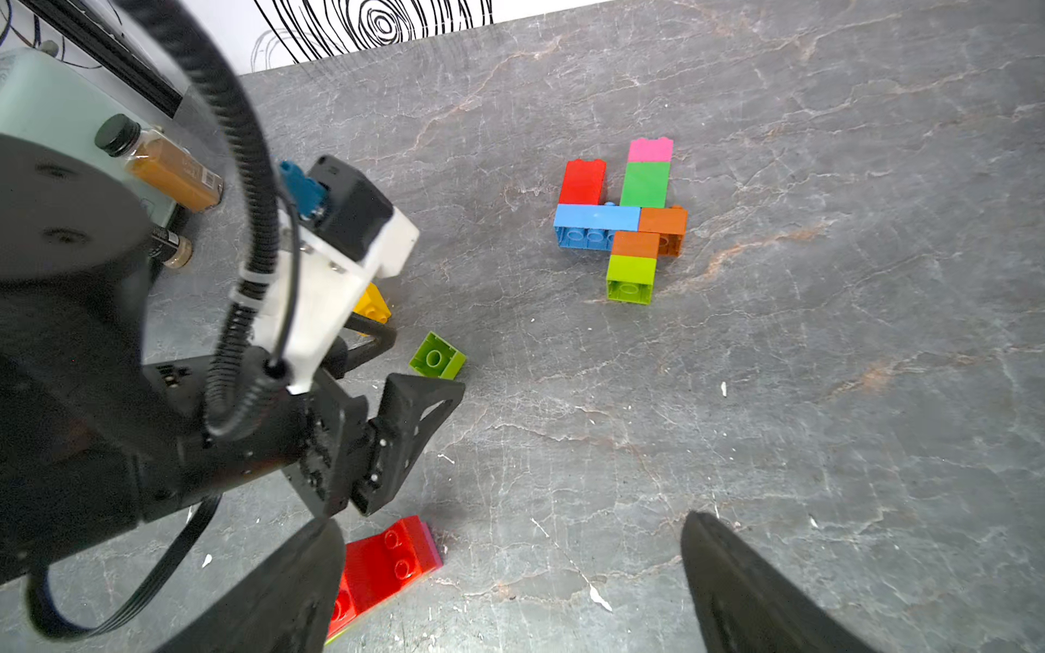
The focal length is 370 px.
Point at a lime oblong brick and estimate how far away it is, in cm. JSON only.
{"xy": [633, 270], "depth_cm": 25.7}
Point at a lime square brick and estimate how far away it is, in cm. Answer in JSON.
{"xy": [437, 361], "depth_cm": 30.3}
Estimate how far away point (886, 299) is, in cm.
23.8
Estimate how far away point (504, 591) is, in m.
0.246
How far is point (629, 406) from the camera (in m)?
0.261
